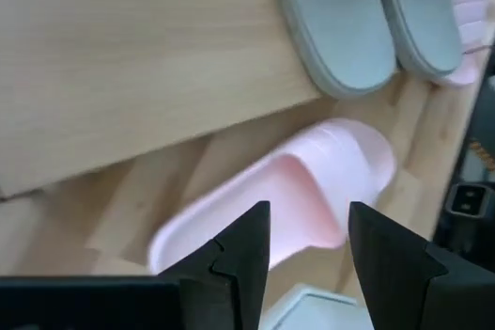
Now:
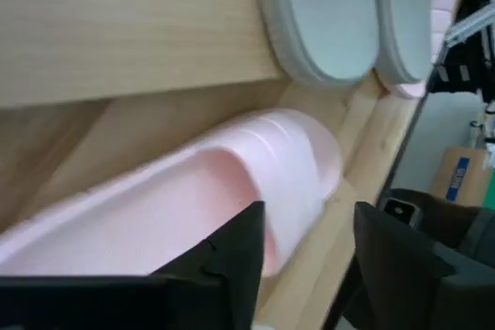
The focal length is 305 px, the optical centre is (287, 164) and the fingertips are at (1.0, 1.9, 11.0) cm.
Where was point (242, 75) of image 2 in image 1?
[291, 101]
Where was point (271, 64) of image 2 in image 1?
[312, 88]
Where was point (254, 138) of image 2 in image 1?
[310, 144]
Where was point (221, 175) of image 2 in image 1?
[291, 175]
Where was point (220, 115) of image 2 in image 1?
[288, 129]
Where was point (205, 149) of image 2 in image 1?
[275, 157]
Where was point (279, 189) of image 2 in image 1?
[335, 183]
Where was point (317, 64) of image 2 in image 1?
[342, 81]
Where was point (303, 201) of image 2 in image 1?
[357, 193]
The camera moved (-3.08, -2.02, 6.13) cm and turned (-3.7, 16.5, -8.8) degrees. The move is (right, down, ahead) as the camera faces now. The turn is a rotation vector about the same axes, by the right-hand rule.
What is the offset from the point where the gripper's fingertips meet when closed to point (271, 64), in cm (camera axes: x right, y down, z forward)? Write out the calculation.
In image 1: (312, 88)
Lens distortion: small
With the camera's turn undone = (312, 88) rotated by (3.7, -16.5, 8.8) degrees = (237, 64)
Shift in x = 237 - 271 = -34 px
Pixels from centre = 237 - 287 = -50 px
Depth = (focal length * move right - pixels from centre * move ahead) / shift = (305 * (-3.08) - (-50) * 6.13) / (-34) = (-939.4 - (-306.5)) / (-34) = -632.9 / (-34) = 18.6 cm
Right of the camera = (x - centre x) * depth / focal length = (271 - 287) * 18.6 / 305 = -1.0 cm
Down from the camera = (y - centre y) * depth / focal length = (64 - 164) * 18.6 / 305 = -6.1 cm
Offset = (right, down, depth) - fingertips = (-1.0, -6.1, 18.6) - (1.0, 1.9, 11.0) = (-2.0, -8.0, 7.6) cm
Would closing now pinch that exact spot? no
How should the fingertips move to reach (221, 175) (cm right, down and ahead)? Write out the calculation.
In image 1: (291, 175)
Lens distortion: small
With the camera's turn undone = (291, 175) rotated by (3.7, -16.5, 8.8) degrees = (201, 149)
Shift in y = 149 - 175 = -26 px
Pixels from centre = 149 - 164 = -15 px
Depth = (focal length * move down - pixels from centre * move ahead) / shift = (305 * (-2.02) - (-15) * 6.13) / (-26) = (-616.1 - (-91.95)) / (-26) = -524.15 / (-26) = 20.2 cm
Right of the camera = (x - centre x) * depth / focal length = (221 - 287) * 20.2 / 305 = -4.4 cm
Down from the camera = (y - centre y) * depth / focal length = (175 - 164) * 20.2 / 305 = 0.7 cm
Offset = (right, down, depth) - fingertips = (-4.4, 0.7, 20.2) - (1.0, 1.9, 11.0) = (-5.4, -1.2, 9.2) cm
Would closing now pinch that exact spot? no
